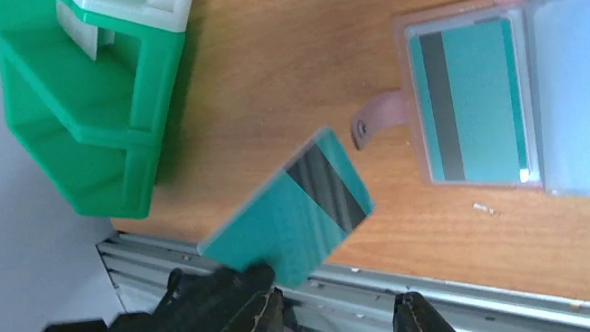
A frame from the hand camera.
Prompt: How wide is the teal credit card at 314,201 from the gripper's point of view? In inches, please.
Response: 2.1 in

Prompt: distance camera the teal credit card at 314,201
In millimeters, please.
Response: 155 mm

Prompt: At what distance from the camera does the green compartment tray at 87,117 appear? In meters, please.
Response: 0.371 m

